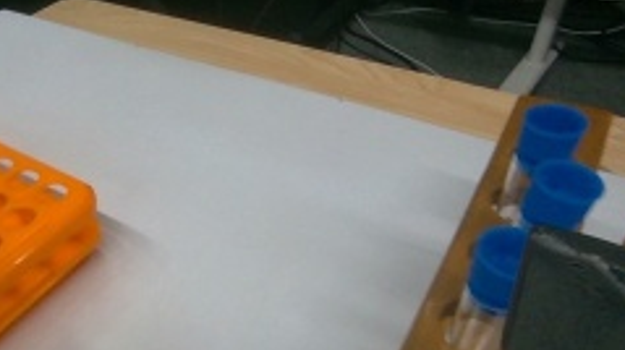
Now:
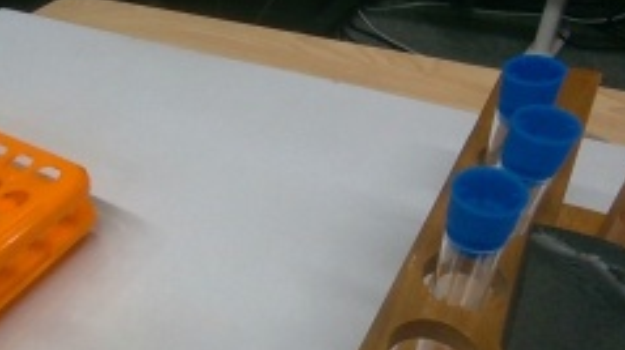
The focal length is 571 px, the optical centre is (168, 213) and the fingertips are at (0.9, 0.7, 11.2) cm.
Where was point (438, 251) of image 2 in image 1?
[457, 300]
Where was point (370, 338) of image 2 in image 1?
out of view
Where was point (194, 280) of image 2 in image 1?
[200, 303]
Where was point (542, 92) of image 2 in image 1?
[564, 145]
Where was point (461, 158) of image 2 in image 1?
[476, 196]
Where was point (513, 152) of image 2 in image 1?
[536, 208]
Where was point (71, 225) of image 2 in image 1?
[77, 244]
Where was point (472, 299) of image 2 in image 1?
[488, 349]
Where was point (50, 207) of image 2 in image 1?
[57, 227]
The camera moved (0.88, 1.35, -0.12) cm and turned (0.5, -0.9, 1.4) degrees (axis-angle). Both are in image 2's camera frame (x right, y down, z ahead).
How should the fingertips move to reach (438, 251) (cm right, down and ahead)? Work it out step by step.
In image 1: (457, 300)
Lens distortion: small
Corrected for the turn = (457, 300) rotated by (-0.5, 0.9, -1.4) degrees = (471, 299)
Disparity in y = 299 − 251 = 48 px
Pixels from centre = 299 − 213 = 86 px
Depth = (focal length × move down − pixels from centre × move ahead) ÷ disparity = (571 × 1.35 − 86 × (-0.12)) ÷ 48 = (770.85 − (-10.32)) ÷ 48 = 781.17 ÷ 48 = 16.3 cm
Right of the camera = (x − centre x) × depth ÷ focal length = (438 − 168) × 16.3 ÷ 571 = 7.7 cm
Down from the camera = (y − centre y) × depth ÷ focal length = (251 − 213) × 16.3 ÷ 571 = 1.1 cm
Offset = (right, down, depth) − fingertips = (7.7, 1.1, 16.3) − (0.9, 0.7, 11.2) = (6.8, 0.4, 5.1) cm
Between the fingers? no
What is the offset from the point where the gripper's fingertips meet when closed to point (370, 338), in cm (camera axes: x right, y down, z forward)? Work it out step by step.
In image 1: out of view, so can't triangulate
Depth ≈ 15.4 cm
Right of the camera = (x − centre x) × depth ÷ focal length = (370 − 168) × 15.4 ÷ 571 = 5.4 cm
Down from the camera = (y − centre y) × depth ÷ focal length = (338 − 213) × 15.4 ÷ 571 = 3.4 cm
Offset = (right, down, depth) − fingertips = (5.4, 3.4, 15.4) − (0.9, 0.7, 11.2) = (4.5, 2.7, 4.2) cm
Between the fingers? no
